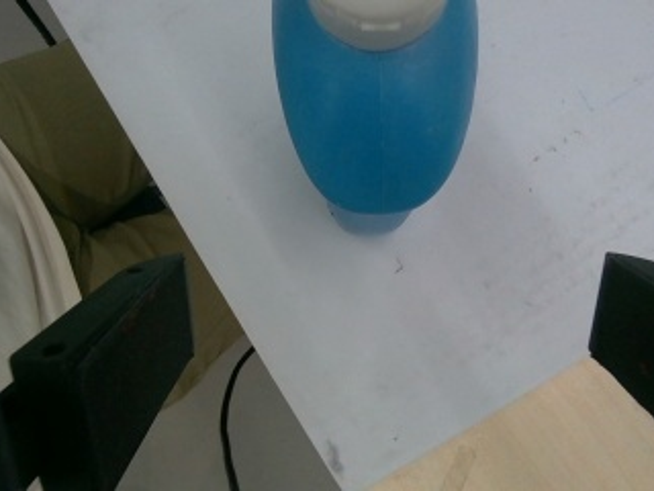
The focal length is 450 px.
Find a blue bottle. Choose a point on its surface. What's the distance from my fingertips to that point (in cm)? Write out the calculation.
Where the fingertips would meet: pixel (384, 271), depth ≈ 11.2 cm
Blue bottle: pixel (377, 113), depth ≈ 10.5 cm
Forward = object depth - fingertip depth = 10.5 - 11.2 = -0.7 cm
Right of the fingertips ≈ -0.2 cm
Down from the fingertips ≈ -3.8 cm
Straight-line distance = sqrt(forward^2 + right^2 + down^2) = sqrt((-0.7)^2 + (-0.2)^2 + (-3.8)^2) = 3.9 cm
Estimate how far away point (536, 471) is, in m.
0.269
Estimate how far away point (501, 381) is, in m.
0.265
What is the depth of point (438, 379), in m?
0.267
